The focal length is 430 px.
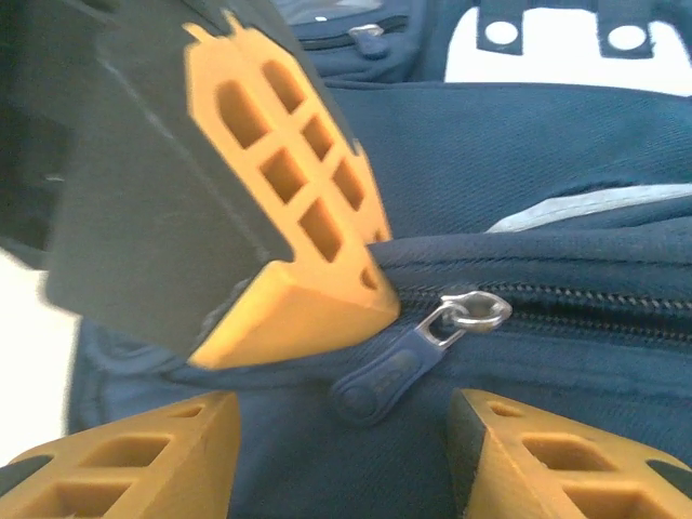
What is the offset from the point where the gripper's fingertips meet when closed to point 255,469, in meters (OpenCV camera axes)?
(-0.023, 0.019, 0.012)

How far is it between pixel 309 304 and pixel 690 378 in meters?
0.07

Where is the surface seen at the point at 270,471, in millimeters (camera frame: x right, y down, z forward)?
(-18, 53, 105)

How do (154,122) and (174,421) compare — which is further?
(174,421)

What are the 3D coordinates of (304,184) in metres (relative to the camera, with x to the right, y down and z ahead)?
(-0.007, -0.013, 0.077)

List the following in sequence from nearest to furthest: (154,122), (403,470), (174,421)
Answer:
(154,122) → (174,421) → (403,470)

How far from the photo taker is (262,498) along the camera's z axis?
0.10 m

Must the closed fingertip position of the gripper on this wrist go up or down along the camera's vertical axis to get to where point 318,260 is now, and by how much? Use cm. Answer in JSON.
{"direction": "up", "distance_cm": 3.3}

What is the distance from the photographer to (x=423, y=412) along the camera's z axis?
9.7 centimetres

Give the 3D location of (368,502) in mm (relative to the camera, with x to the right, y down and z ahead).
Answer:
(6, 56, 97)

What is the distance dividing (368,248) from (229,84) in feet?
0.13

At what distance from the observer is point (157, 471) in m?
0.06

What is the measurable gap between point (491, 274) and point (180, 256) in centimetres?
5.9

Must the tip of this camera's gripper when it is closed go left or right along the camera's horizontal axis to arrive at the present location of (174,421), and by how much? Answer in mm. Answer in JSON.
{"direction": "left", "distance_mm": 31}

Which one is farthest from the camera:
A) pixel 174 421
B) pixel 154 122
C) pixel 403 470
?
pixel 403 470

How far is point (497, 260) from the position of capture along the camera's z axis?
8.4cm

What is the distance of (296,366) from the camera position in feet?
0.35

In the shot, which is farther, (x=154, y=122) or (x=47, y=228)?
(x=47, y=228)

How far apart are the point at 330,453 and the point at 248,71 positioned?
3.34 inches

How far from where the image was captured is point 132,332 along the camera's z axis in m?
0.08

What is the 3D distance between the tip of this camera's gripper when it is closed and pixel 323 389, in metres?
0.01

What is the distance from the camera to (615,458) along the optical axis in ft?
0.21

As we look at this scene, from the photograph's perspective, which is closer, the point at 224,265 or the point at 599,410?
the point at 224,265

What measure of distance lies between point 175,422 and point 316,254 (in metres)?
0.04

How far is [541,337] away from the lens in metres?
0.09

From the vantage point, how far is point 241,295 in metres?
0.07

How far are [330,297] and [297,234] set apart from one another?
1.2 cm
